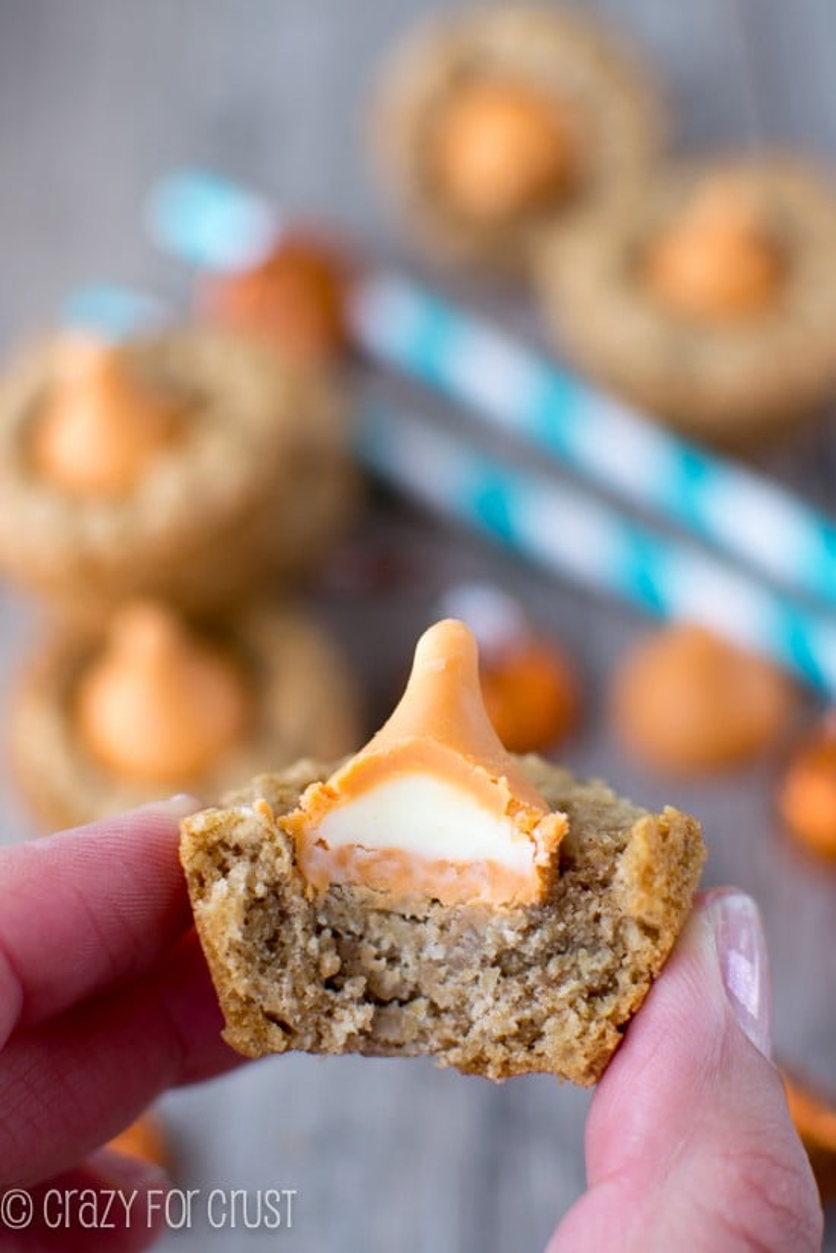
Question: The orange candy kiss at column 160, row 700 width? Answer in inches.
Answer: 0.8

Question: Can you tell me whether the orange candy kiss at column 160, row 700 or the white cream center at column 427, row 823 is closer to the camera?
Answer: white cream center

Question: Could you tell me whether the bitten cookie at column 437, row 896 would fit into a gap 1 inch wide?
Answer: nope

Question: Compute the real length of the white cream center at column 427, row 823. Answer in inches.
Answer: 0.7

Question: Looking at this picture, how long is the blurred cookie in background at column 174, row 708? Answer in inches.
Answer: 1.7

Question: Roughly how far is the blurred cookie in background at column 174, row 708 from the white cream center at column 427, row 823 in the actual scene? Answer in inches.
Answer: 3.8

